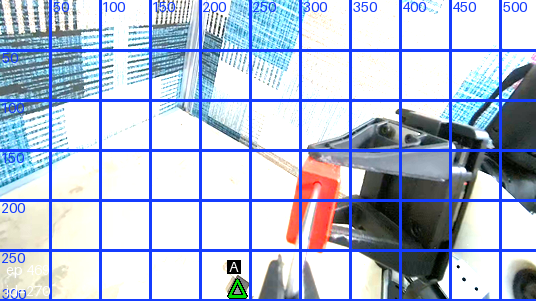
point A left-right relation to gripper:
left
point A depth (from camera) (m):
0.464
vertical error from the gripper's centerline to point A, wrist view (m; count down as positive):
0.361
